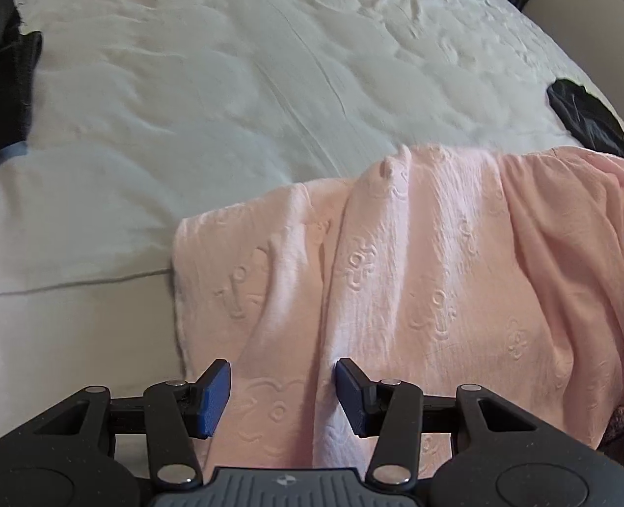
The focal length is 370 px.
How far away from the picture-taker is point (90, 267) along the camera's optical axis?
20.8cm

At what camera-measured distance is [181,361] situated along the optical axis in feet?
0.652

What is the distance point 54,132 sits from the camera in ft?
0.809

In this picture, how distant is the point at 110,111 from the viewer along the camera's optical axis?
0.270m

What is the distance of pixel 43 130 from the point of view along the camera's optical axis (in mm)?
245

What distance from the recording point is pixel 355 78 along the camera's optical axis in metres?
0.373

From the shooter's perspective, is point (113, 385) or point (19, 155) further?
point (19, 155)

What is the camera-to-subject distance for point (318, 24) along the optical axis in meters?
0.423

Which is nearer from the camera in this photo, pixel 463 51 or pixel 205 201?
pixel 205 201

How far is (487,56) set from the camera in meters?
0.525

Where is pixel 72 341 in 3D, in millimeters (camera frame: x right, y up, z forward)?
(-146, -52, 184)

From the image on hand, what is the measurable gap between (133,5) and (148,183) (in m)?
0.334

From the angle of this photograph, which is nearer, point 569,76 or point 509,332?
point 509,332

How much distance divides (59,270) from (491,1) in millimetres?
1247

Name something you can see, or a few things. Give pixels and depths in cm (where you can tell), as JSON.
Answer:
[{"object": "pink garment", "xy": [455, 286]}, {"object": "bed", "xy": [234, 75], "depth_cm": 32.6}]

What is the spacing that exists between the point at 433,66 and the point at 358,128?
8.63 inches

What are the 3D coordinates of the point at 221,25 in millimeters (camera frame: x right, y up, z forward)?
(-104, 279, 372)

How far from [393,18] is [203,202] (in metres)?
0.474
